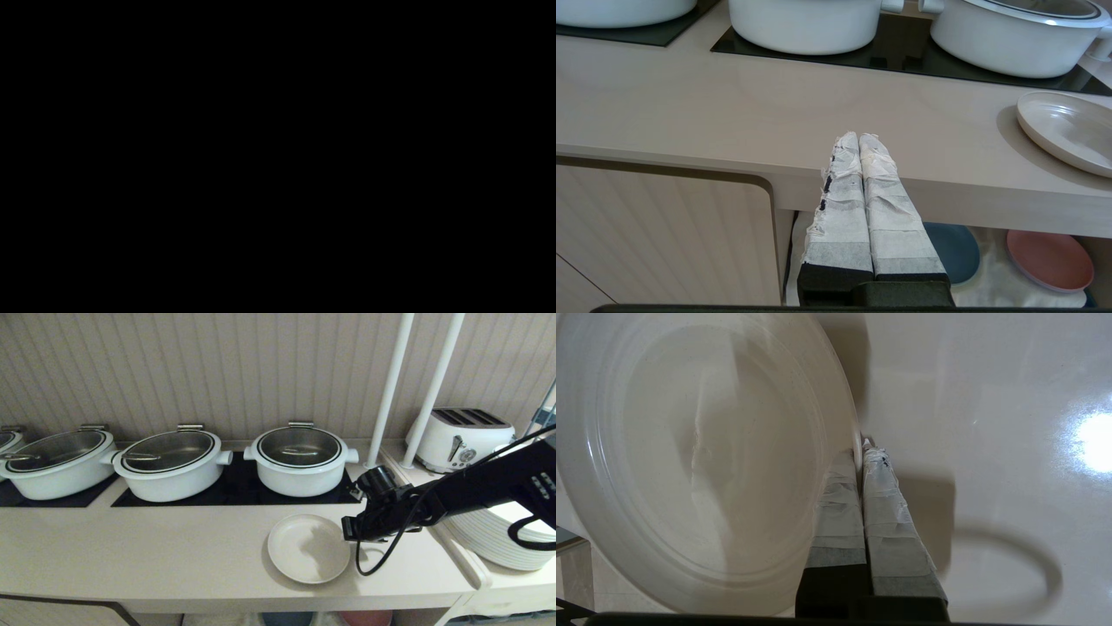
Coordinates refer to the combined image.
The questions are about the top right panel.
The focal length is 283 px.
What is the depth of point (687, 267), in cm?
52.6
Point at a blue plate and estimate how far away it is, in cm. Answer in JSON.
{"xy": [953, 252], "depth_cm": 74.4}
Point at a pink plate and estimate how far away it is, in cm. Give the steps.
Pixel: (1049, 260)
Edges: (1011, 258), (1093, 266)
Apparent span = √((1093 - 1011)² + (266 - 258)²) = 82 px
Actual span ≈ 20.2 cm
Distance = focal length × actual span / apparent span = 283 × 20.2 / 82 = 69.7 cm
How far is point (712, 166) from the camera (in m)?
0.34
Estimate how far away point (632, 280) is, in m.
0.58
